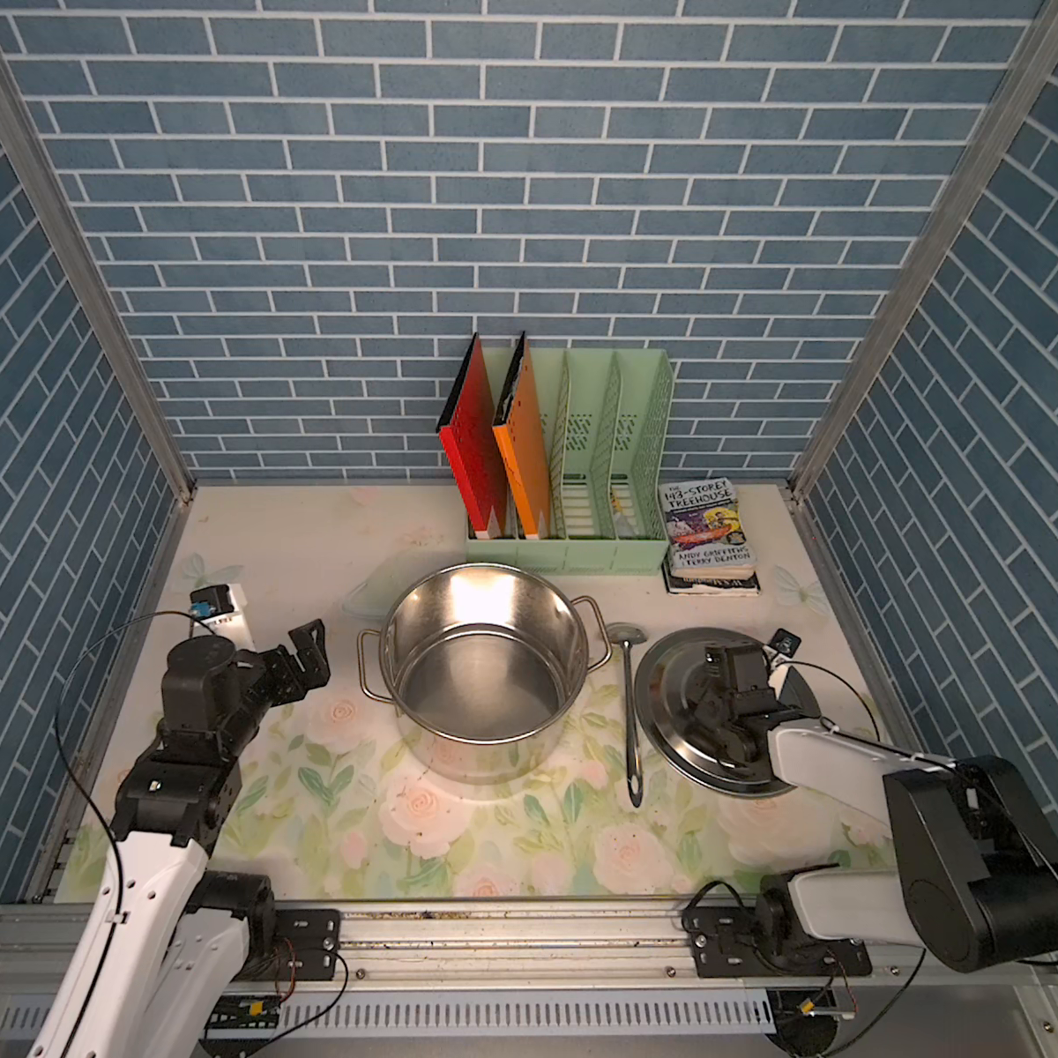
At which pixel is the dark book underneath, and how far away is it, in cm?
(749, 582), 106.8 cm
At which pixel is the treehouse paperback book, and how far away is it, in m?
(707, 540), 1.086 m
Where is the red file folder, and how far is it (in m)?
(466, 426), 0.902 m
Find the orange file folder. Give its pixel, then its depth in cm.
(516, 422), 90.5 cm
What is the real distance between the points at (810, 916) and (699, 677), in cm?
31.4
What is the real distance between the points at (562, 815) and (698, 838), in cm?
17.4
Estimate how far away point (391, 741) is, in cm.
90.9
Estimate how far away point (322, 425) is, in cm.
116.7
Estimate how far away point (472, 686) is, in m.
0.975
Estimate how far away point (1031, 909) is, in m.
0.429
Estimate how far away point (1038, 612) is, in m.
0.759
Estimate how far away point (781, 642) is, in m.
0.817
